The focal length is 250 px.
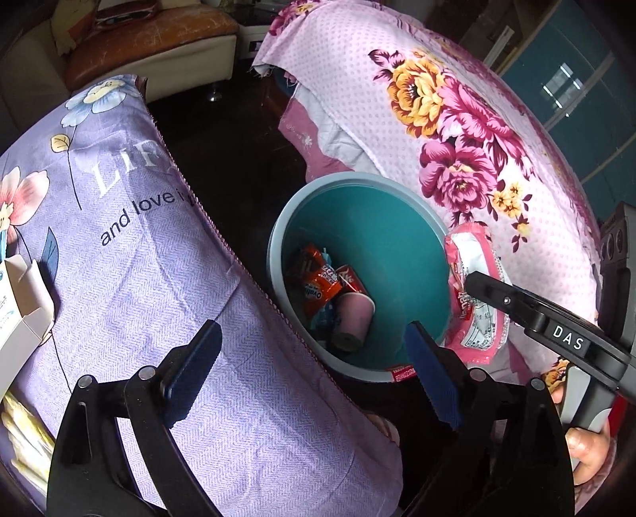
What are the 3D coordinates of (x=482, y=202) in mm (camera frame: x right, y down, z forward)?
(246, -81, 280)

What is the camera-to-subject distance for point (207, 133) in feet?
2.65

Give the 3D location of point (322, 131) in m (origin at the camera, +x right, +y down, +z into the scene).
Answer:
(0.024, -0.261, 0.451)

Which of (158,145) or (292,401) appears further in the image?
(158,145)

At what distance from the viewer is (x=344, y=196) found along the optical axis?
0.982 ft

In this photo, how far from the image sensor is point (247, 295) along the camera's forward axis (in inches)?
6.12

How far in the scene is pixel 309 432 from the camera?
0.399ft

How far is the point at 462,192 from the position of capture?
0.978 ft

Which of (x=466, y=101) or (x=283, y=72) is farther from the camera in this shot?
(x=283, y=72)

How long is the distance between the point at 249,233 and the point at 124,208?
59.2 centimetres

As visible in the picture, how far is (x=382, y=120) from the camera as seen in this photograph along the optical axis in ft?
1.12

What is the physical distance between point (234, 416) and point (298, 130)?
588mm

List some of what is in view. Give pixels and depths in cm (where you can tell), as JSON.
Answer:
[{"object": "pink cup", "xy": [354, 318], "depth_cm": 40.0}, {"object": "white box", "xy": [24, 302]}, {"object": "red can", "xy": [350, 276], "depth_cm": 44.5}, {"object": "orange wrapper", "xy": [322, 282], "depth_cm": 32.7}, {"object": "purple cloth", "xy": [131, 255], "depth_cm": 12.9}]

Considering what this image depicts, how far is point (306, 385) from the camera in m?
0.15

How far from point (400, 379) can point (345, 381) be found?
52 millimetres

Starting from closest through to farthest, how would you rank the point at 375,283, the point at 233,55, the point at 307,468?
the point at 307,468 → the point at 375,283 → the point at 233,55

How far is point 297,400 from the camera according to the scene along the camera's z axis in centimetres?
13.0

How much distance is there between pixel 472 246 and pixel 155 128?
1.027 feet
